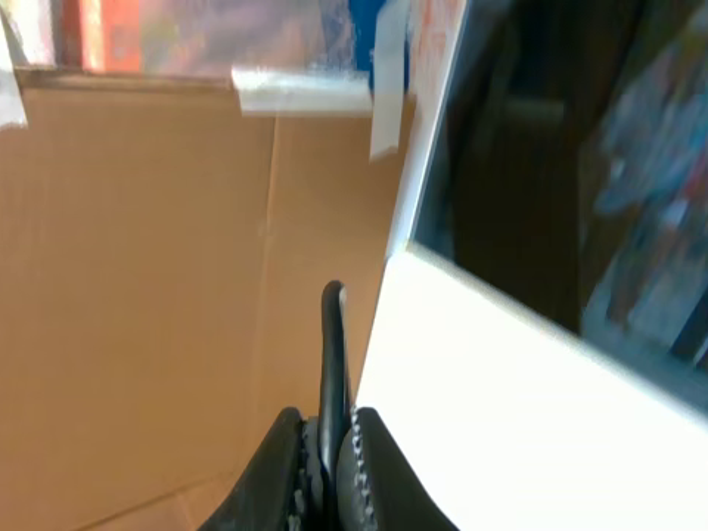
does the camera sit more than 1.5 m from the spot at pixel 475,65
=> No.
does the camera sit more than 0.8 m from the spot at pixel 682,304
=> No.
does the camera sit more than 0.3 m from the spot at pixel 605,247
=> Yes.
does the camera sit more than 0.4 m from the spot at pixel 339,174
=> Yes.
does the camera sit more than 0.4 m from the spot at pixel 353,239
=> Yes.
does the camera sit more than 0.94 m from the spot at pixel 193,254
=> No.
